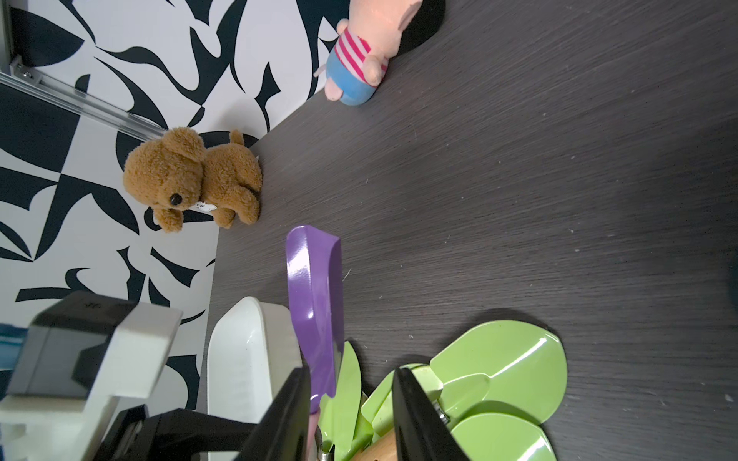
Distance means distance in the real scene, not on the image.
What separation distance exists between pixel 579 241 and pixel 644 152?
0.228ft

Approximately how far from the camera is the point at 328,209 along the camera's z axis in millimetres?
395

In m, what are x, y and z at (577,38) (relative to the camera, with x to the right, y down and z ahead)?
(0.194, -0.157, 0.224)

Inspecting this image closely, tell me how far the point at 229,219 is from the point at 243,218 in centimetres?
9.8

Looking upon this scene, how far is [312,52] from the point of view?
47.0 cm

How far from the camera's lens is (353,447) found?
261 mm

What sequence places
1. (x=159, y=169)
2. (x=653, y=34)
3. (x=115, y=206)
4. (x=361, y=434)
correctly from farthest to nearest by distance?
(x=115, y=206), (x=159, y=169), (x=361, y=434), (x=653, y=34)

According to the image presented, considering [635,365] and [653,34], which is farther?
[653,34]

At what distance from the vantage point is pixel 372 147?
1.184 ft

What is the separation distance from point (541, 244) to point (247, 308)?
37.0cm

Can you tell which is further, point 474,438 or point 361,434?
point 361,434

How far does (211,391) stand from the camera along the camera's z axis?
390 mm

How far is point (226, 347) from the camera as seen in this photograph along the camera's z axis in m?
0.419

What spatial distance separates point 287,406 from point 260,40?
1.774 feet

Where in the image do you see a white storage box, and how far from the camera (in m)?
(239, 359), 0.429 m

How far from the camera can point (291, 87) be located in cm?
53.2

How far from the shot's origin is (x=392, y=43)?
1.033ft

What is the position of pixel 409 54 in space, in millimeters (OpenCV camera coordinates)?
(74, -227, 352)
